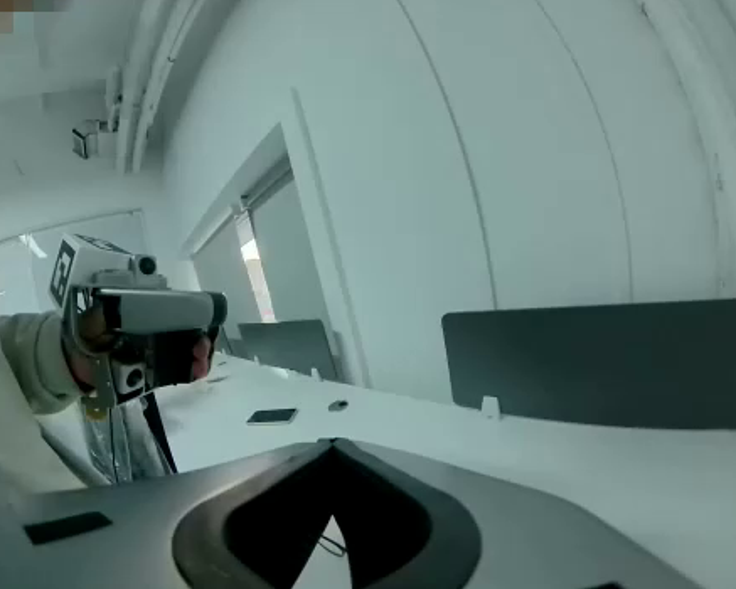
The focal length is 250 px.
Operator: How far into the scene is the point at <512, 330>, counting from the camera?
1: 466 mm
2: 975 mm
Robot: 1
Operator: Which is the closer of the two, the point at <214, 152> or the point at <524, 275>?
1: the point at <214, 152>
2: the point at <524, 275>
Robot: 2
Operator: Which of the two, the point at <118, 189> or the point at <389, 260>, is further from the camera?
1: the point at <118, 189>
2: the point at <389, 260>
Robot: 1
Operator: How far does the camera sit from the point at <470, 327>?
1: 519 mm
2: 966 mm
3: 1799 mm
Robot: 1
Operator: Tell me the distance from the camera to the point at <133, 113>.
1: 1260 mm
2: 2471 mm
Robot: 1
